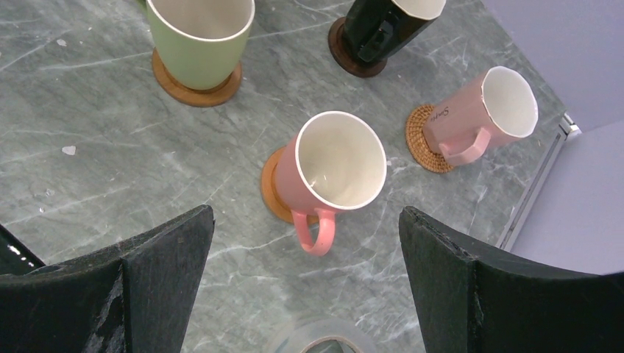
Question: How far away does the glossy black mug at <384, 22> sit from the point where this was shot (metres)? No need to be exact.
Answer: 0.33

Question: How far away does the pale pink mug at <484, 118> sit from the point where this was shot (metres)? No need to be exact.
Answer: 0.33

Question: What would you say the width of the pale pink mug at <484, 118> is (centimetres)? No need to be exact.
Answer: 7

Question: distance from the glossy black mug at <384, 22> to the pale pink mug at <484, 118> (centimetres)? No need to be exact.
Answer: 14

